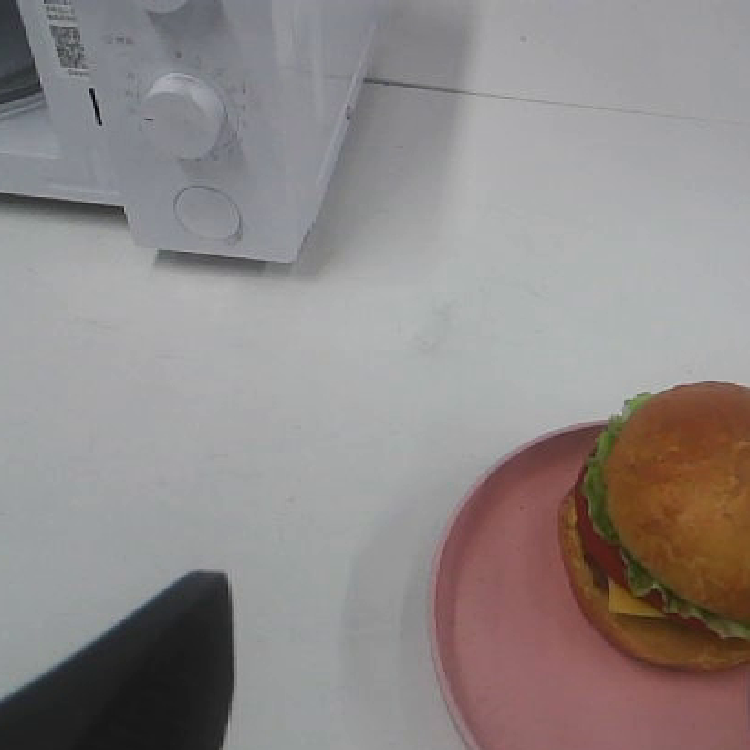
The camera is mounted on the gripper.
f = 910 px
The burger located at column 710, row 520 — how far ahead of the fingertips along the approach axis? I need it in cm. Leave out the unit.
18.7
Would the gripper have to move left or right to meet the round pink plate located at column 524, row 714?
right
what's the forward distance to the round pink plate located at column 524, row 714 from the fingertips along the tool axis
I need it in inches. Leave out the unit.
7.4
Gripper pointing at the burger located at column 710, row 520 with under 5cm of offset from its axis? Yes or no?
no
